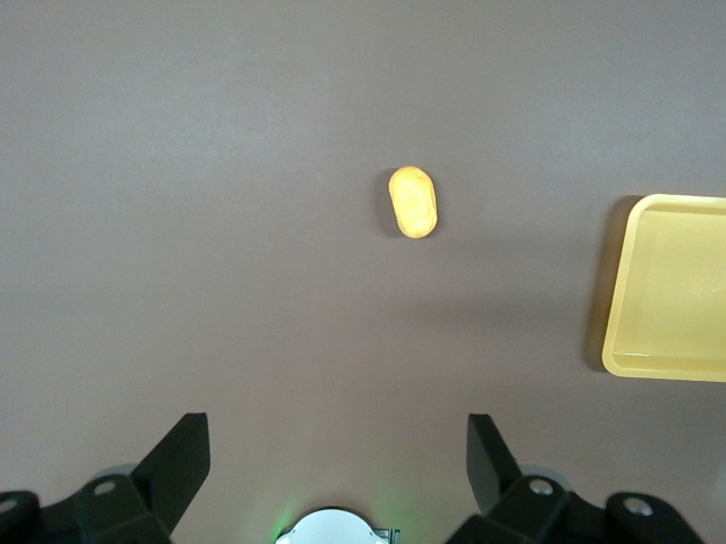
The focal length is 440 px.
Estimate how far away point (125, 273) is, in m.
0.640
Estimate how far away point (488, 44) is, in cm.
56.0
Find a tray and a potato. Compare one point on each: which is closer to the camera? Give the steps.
Tray: at (670, 283), depth ≈ 62.5 cm
Potato: at (413, 201), depth ≈ 55.7 cm
Depths: 55.7 < 62.5
Answer: potato
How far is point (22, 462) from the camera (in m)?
0.716
